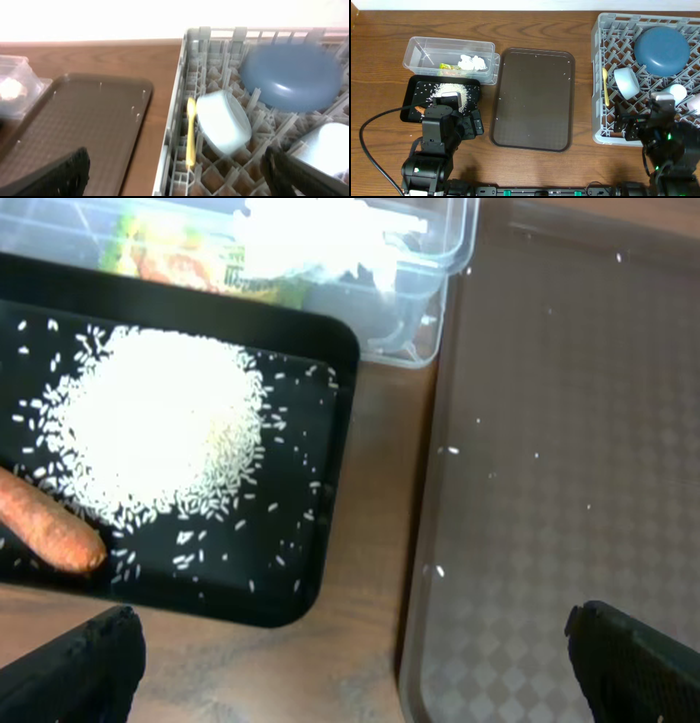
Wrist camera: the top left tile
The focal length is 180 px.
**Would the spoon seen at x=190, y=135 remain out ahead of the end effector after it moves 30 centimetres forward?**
no

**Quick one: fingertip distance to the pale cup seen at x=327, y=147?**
approximately 27.5 centimetres

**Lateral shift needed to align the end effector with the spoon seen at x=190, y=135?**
right: 3.3 centimetres

